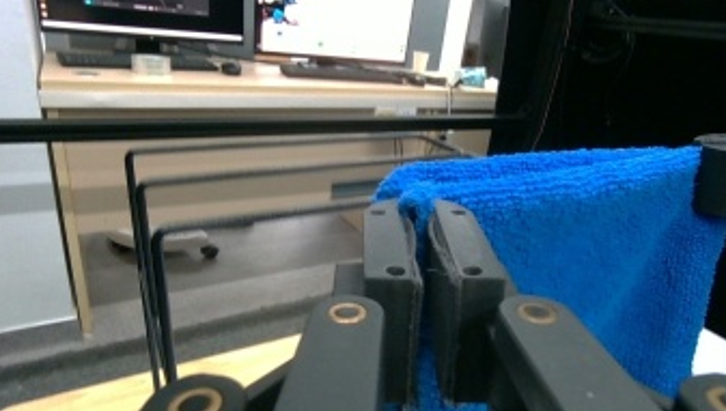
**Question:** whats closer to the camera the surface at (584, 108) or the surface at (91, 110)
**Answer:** surface at (91, 110)

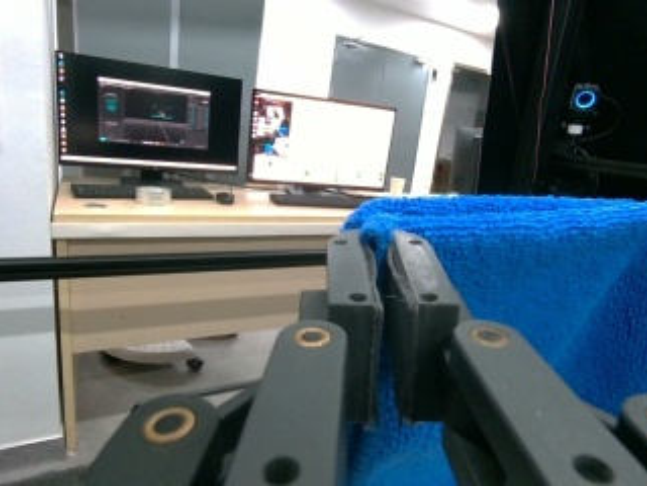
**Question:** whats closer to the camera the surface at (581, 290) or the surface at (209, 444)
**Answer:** surface at (209, 444)

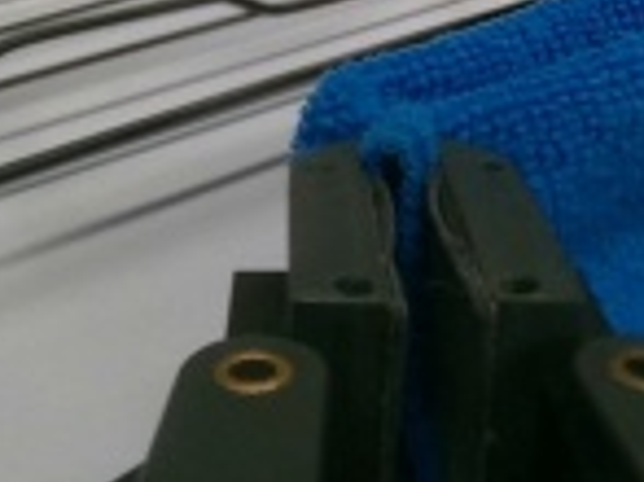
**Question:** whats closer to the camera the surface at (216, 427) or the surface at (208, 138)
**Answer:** surface at (216, 427)

